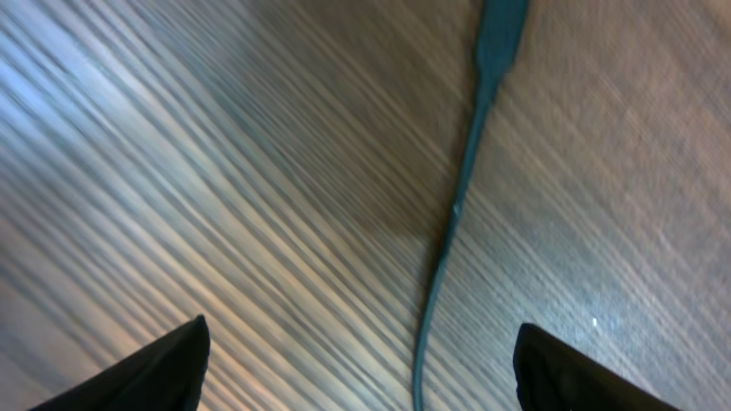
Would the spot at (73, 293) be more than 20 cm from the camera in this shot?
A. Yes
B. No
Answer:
B
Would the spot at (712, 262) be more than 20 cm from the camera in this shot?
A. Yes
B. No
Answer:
B
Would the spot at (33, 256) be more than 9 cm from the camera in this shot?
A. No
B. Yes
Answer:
B
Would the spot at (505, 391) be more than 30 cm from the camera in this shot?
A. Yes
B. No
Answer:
B
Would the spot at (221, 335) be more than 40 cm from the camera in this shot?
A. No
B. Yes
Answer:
A
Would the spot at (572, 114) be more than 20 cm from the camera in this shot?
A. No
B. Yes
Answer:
A
